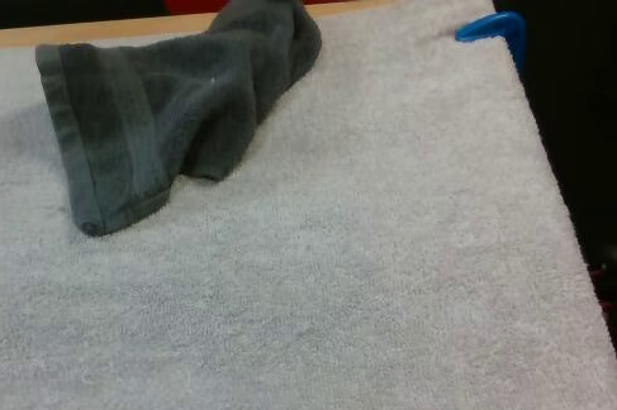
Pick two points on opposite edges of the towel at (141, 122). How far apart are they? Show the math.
Actual span ≈ 17.2 cm
Endpoints: (59, 143), (286, 88)
Apparent span = √((286 − 59)² + (143 − 88)²) = 234 px
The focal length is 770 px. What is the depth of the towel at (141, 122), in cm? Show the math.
Distance = focal length × actual span ÷ apparent span = 770 × 17.2 ÷ 234 = 56.6 cm
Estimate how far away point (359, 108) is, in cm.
55.7
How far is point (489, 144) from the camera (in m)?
0.51
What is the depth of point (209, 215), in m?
0.50
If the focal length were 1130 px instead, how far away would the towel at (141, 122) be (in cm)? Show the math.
Distance = focal length × actual span ÷ apparent span = 1130 × 17.2 ÷ 234 = 83.1 cm
